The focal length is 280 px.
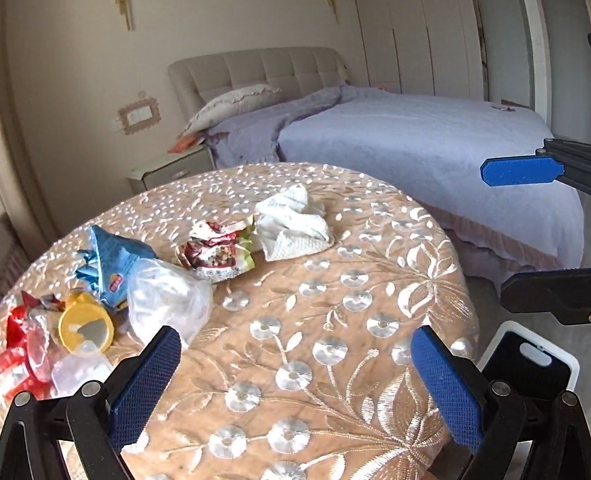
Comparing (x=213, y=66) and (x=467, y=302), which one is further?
(x=213, y=66)

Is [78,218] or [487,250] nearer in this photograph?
[487,250]

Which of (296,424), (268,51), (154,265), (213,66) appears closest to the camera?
(296,424)

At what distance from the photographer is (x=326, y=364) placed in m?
0.178

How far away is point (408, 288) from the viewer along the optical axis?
0.223 metres

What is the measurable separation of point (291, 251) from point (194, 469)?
0.673 feet

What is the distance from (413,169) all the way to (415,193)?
0.082 meters

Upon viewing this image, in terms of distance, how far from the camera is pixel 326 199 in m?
0.404

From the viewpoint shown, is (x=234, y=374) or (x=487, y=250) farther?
(x=487, y=250)

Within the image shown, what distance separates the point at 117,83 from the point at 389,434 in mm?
2009

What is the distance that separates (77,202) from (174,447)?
5.889 ft

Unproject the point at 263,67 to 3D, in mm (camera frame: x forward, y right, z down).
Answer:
(1988, -251, -1403)

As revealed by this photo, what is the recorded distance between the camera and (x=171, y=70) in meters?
1.523

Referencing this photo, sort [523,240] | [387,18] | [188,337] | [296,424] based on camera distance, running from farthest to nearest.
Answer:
[387,18] > [523,240] > [188,337] > [296,424]

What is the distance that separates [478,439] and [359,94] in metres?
2.565

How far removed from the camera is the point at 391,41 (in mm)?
2687

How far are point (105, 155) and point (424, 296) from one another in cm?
186.9

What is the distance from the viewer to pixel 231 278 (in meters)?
0.282

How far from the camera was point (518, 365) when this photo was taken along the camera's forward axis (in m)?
0.409

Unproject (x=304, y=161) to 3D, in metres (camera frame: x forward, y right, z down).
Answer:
(1.190, 0.037, -0.338)

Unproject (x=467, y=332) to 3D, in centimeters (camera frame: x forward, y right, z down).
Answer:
(17.0, 12.4, 6.5)

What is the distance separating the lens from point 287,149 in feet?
4.005

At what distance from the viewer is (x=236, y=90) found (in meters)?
1.548
